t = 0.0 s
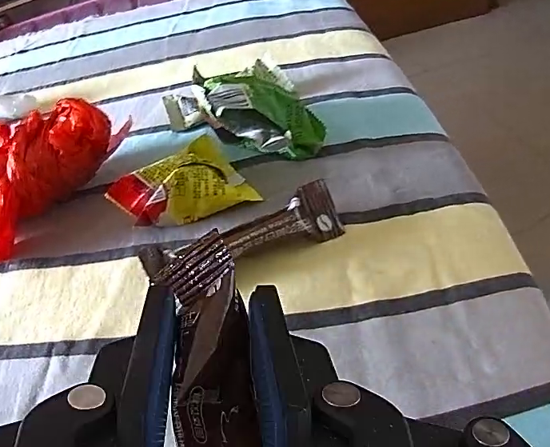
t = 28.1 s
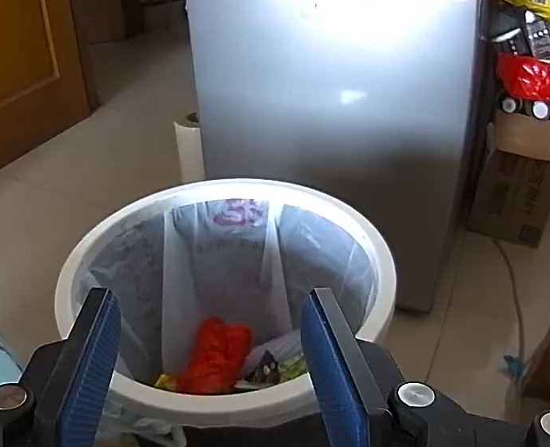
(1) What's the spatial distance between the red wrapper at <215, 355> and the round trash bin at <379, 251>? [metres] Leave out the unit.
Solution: 0.170
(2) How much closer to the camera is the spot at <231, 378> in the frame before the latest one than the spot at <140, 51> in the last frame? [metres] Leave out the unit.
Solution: 2.502
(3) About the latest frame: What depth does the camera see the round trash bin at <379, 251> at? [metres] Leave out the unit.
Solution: 0.356
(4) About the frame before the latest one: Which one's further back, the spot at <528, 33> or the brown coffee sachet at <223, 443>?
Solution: spot at <528, 33>
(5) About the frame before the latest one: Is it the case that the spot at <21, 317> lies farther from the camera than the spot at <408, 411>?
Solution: Yes.
